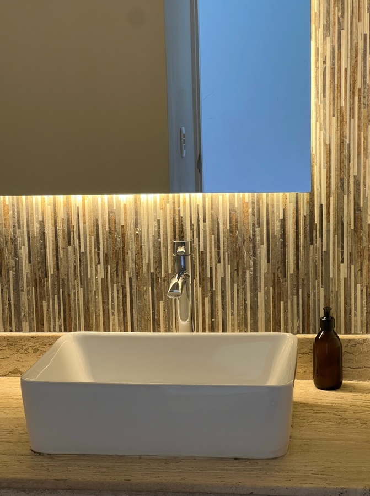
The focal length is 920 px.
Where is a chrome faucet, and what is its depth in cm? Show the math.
Position in the image: (182, 286)
Edge pixels: (181, 241), (183, 332)
Span in pixels = √((183 - 181)² + (332 - 241)²) = 91 px
Real span ≈ 18.6 cm
Depth = focal length · real span / span in pixels = 920 · 18.6 / 91 = 188.0 cm
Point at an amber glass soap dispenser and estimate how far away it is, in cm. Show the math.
Position in the image: (327, 355)
Edge pixels: (326, 306), (327, 389)
Span in pixels = √((327 - 326)² + (389 - 306)²) = 83 px
Real span ≈ 16.7 cm
Depth = focal length · real span / span in pixels = 920 · 16.7 / 83 = 185.1 cm
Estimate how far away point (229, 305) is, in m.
1.978
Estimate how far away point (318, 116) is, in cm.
189.7
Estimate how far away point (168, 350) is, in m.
1.885
